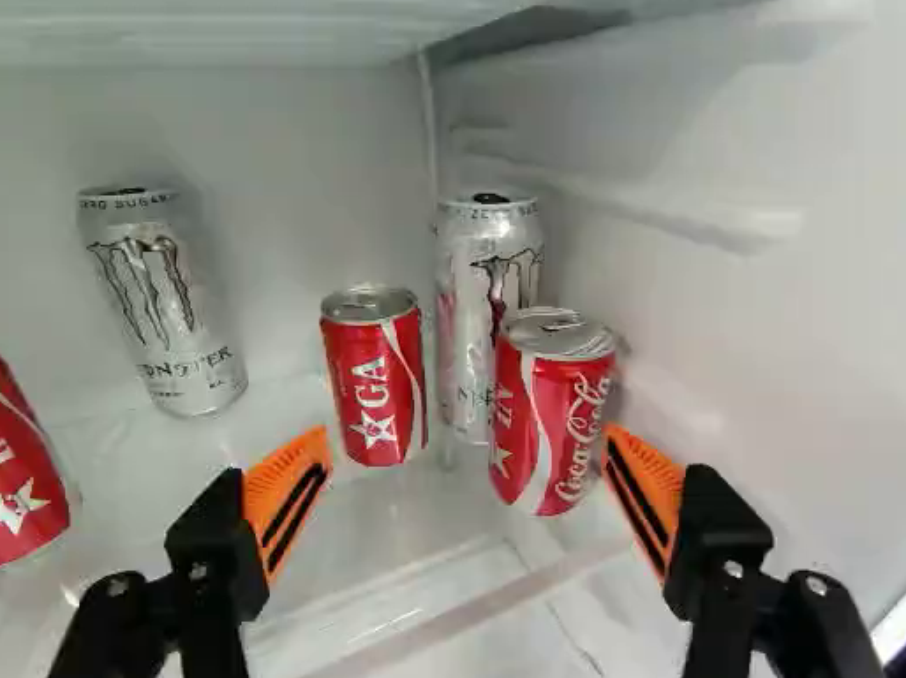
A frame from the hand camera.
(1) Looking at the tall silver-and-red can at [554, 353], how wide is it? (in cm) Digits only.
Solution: 5.3
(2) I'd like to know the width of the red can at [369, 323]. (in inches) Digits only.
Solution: 2.0
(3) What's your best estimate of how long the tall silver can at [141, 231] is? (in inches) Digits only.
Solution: 6.1
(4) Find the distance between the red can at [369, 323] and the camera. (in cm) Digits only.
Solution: 21.9
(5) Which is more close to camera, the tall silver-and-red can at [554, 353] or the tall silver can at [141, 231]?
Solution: tall silver-and-red can
